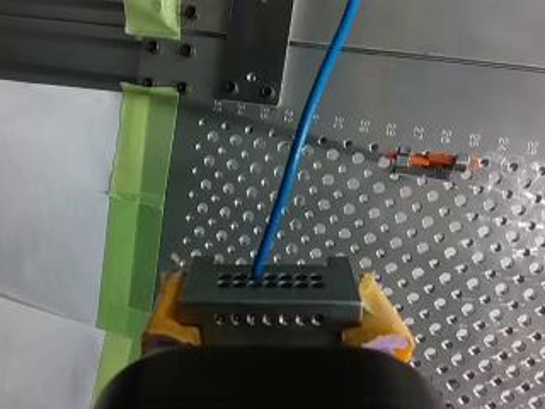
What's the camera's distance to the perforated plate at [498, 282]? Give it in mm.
387
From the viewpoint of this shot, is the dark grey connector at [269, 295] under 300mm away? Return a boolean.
True
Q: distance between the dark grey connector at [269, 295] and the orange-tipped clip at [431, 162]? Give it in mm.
150
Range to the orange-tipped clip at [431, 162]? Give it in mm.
241
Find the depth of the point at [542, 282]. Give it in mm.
381
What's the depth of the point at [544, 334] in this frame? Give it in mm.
383
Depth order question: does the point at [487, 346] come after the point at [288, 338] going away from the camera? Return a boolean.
True
